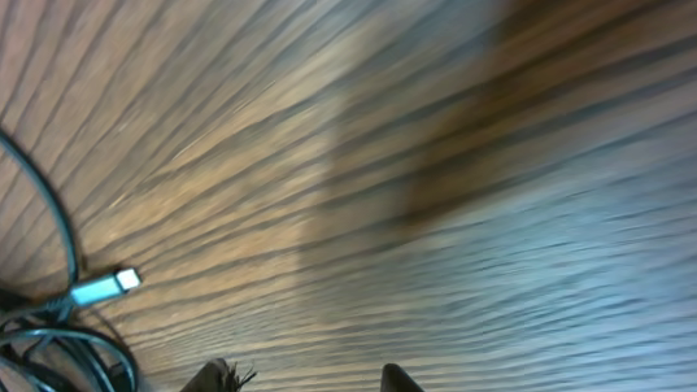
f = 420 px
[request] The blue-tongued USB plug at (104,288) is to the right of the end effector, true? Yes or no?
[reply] no
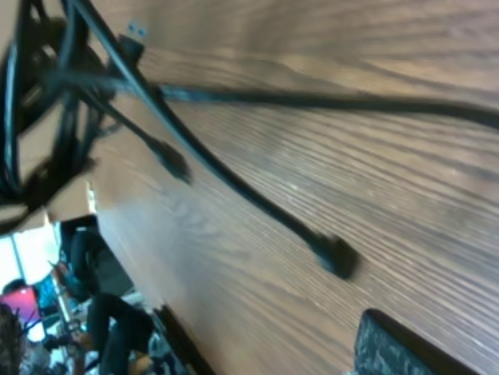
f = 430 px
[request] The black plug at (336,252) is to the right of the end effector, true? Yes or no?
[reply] yes
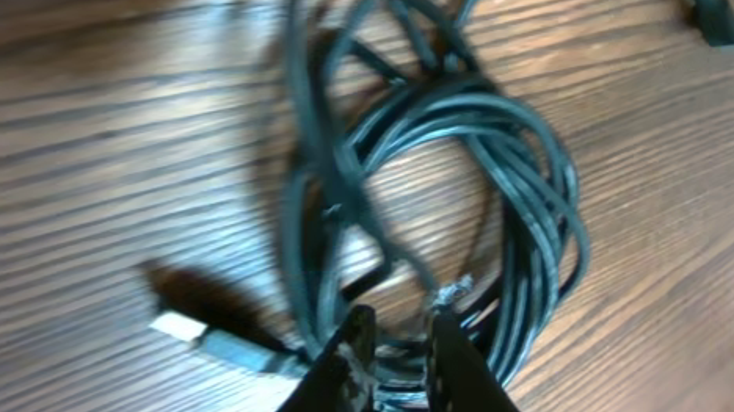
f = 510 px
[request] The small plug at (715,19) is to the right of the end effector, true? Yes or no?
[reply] yes
